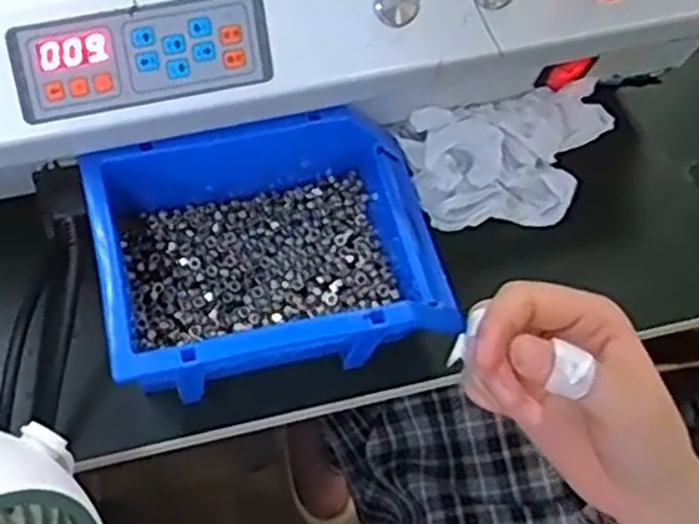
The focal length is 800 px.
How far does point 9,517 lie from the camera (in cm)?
29.0

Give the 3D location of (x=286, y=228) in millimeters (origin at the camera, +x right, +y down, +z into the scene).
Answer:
(-37, -19, 466)

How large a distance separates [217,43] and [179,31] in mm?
18

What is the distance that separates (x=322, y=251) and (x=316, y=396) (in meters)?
0.081

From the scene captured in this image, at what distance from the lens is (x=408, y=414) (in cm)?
63.3

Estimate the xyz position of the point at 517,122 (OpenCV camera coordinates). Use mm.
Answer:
(95, -81, 478)

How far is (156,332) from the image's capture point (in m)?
0.419

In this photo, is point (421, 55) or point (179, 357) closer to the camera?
point (179, 357)

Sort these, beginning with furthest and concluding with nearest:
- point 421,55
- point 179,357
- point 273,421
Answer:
1. point 273,421
2. point 421,55
3. point 179,357

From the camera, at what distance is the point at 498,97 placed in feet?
1.604

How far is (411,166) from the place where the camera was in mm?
488

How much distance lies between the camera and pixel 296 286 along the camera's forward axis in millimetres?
449

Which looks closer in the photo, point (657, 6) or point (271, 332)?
point (271, 332)

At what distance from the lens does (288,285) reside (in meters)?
0.449

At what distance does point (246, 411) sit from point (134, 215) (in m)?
0.125

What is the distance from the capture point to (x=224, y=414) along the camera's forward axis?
433 mm

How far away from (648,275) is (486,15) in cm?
20.1

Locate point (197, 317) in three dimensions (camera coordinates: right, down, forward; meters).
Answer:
(-0.083, 0.030, 0.431)

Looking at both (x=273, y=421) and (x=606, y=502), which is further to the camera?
(x=273, y=421)

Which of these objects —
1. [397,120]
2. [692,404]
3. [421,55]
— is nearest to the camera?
[421,55]

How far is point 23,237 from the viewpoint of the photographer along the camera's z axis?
0.436 meters

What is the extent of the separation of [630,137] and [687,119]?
49 millimetres

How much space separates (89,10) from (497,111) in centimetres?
24.7
